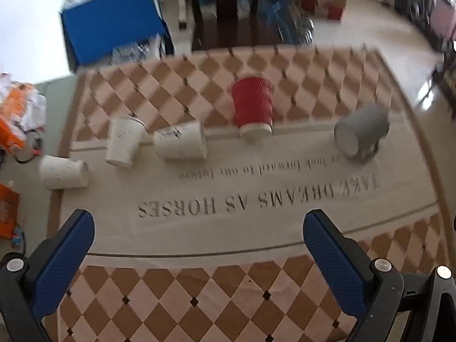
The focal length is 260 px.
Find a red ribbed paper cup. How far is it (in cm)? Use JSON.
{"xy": [251, 92], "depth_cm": 47.6}
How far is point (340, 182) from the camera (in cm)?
44.0
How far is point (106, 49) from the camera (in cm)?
109.4
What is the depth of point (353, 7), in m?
1.968
